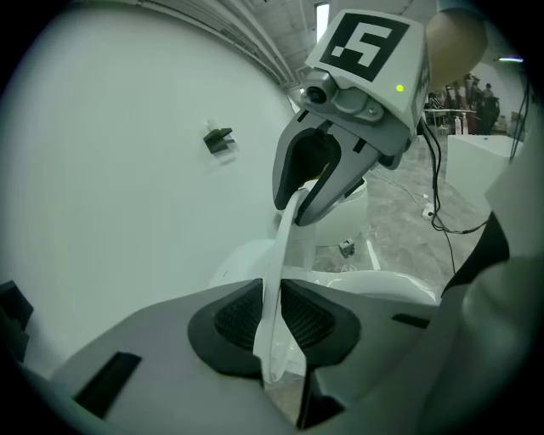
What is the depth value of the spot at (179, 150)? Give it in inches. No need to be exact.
18 inches.
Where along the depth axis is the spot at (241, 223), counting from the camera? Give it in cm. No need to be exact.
77 centimeters.
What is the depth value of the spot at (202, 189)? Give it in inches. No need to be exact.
22 inches.
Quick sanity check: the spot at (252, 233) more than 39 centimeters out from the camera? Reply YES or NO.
YES.
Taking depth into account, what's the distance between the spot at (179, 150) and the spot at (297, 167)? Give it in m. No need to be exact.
0.61 meters.
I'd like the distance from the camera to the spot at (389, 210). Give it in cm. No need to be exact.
98 centimeters.
